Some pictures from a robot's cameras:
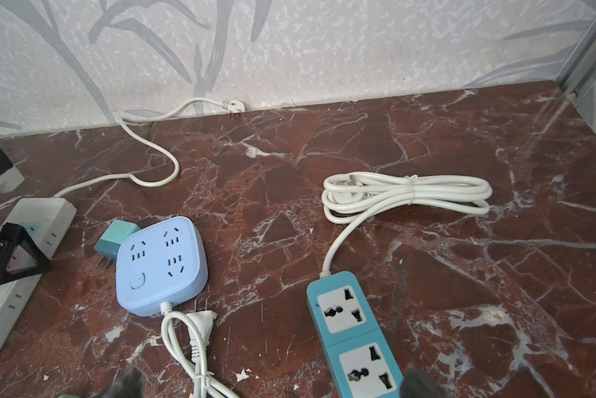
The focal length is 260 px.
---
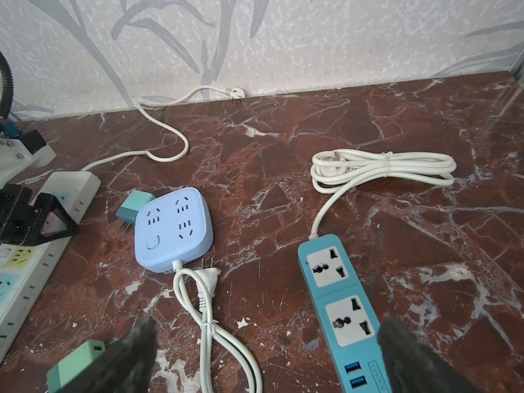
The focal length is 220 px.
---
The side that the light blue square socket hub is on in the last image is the left.
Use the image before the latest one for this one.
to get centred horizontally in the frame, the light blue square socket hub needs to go right.
